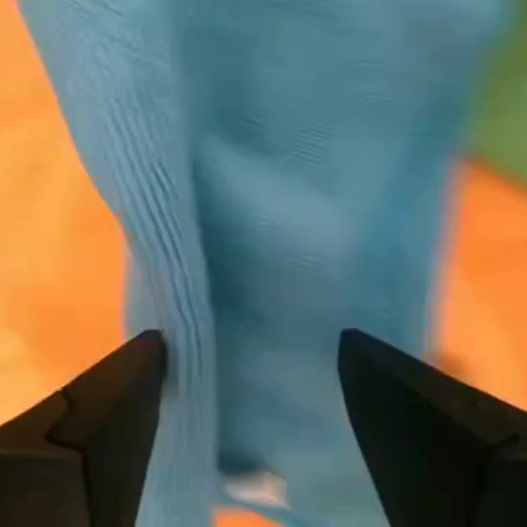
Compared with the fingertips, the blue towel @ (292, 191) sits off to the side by 1.4 cm to the right.
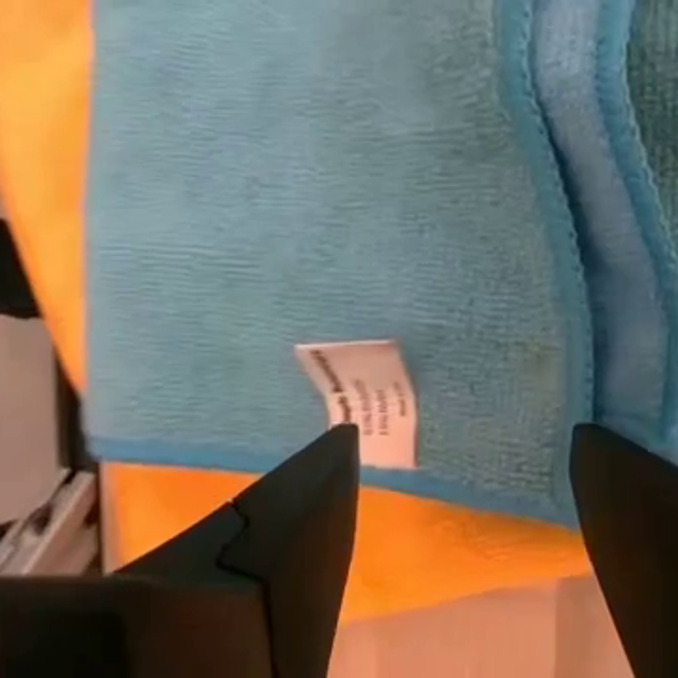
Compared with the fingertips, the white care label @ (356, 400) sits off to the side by 2.3 cm to the left.
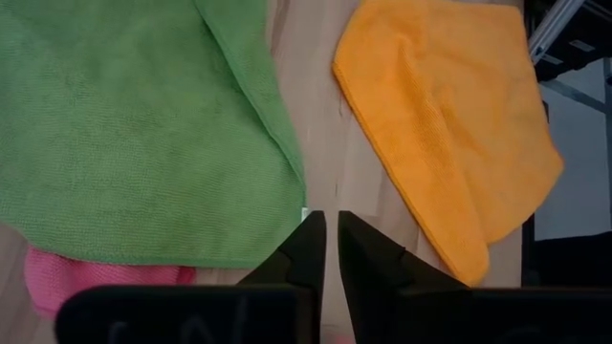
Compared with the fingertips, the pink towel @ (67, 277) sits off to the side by 15.4 cm to the left.
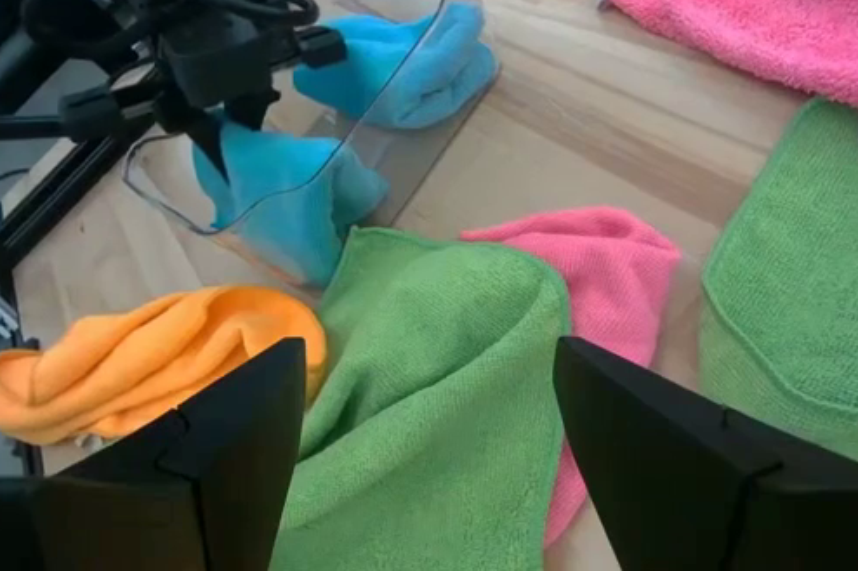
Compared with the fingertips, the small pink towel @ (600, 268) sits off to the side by 9.0 cm to the right.
